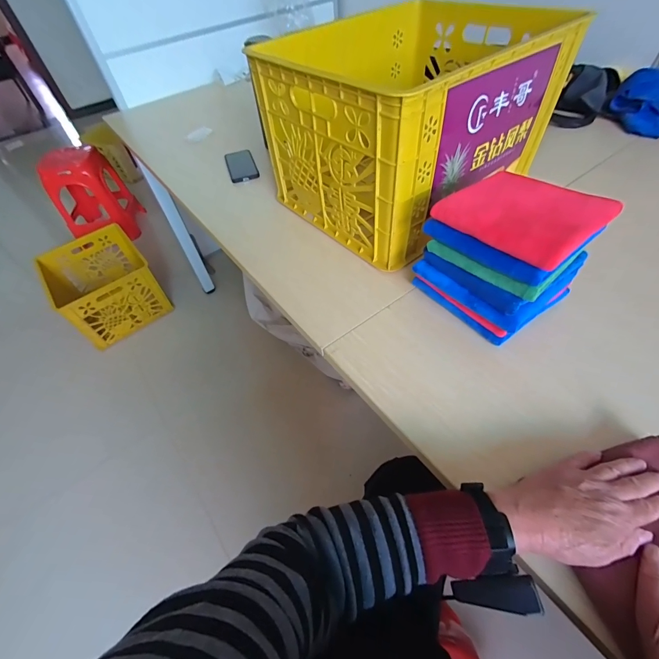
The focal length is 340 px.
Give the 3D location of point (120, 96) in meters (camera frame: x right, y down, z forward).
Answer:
(-0.870, -0.965, 1.377)

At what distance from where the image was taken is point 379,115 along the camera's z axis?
0.438 meters

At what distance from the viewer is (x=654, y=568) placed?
298mm

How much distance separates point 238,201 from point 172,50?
1.120 m

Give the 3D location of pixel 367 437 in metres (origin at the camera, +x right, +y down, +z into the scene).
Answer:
(0.140, 0.398, 1.241)

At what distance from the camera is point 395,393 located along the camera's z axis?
472mm

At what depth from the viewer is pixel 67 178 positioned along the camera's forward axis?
7.032ft

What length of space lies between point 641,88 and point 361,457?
1.396 metres

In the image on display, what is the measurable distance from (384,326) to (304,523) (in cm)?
31.5

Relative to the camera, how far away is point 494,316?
1.491 feet

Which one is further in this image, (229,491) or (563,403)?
(229,491)

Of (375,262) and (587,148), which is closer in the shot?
(375,262)

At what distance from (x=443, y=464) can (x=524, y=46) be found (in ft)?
1.997

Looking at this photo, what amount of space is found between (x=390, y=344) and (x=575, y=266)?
10.88 inches

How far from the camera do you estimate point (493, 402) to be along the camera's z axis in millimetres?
440

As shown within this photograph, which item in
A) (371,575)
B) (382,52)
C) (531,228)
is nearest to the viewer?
(371,575)

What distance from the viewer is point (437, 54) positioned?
2.653 ft

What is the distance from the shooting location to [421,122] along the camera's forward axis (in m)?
0.441

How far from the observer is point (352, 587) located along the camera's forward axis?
11.20 inches

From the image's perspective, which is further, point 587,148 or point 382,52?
point 587,148

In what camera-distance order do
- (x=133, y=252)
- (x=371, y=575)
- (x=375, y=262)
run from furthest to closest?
(x=133, y=252) > (x=375, y=262) > (x=371, y=575)

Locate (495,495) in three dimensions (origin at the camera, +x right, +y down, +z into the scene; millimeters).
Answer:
(162, 162, 330)

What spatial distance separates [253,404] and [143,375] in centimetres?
61.0
